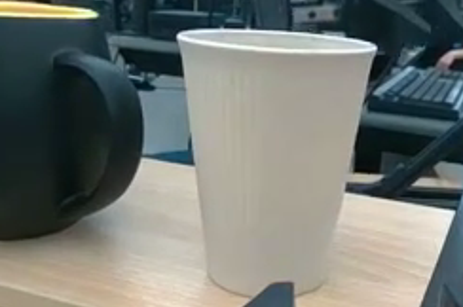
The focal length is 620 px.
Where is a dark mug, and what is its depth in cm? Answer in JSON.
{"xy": [16, 124], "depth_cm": 25.8}
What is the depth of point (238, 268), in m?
0.26
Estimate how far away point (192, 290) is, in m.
0.27
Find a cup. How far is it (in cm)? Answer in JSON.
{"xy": [277, 84], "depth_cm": 22.1}
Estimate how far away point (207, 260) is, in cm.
27.7
